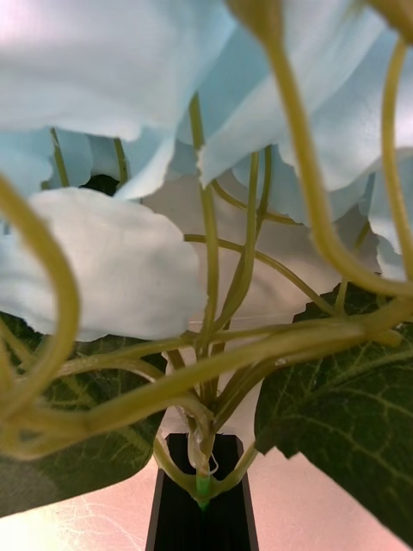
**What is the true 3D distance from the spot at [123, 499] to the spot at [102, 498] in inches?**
Around 0.3 in, point to point.

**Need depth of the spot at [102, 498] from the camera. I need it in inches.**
That's 4.5 in.

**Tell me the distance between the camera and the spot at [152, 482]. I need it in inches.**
I'd estimate 4.5 in.

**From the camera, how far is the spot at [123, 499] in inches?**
Around 4.5 in.

